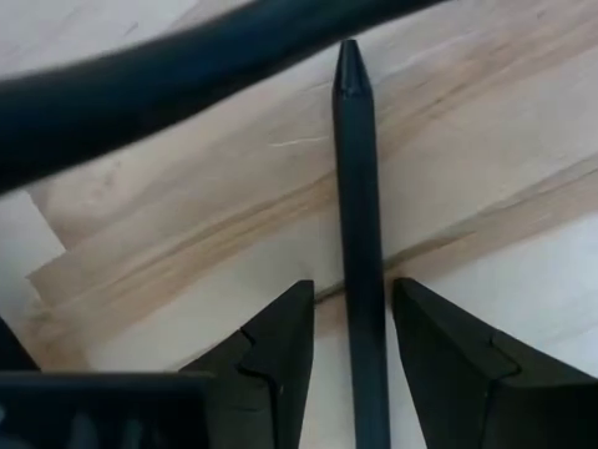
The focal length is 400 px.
<question>What distance separates the dark pen at <355, 225> from the camera, in cm? No need to be exact. Number only.</question>
<answer>10</answer>
<question>point <31, 272> further than 27 centimetres from cam
(yes/no)</question>
<answer>no</answer>
<question>So how far away from us is point <304, 51> in this picture, in cm? No need to be exact. Number only.</question>
<answer>10</answer>
<question>I want the one farther from the camera, point <214, 361> or point <165, 21>.</question>
<answer>point <165, 21></answer>
<question>please estimate depth for point <564, 288>
In cm, please. No need to be exact. Number only.</question>
<answer>10</answer>
<question>Distance of point <115, 256> from the lens, in cm? No need to be exact. Number only.</question>
<answer>12</answer>
<question>Estimate depth: point <39, 200>. In cm, please. No need to be exact. Number only.</question>
<answer>12</answer>
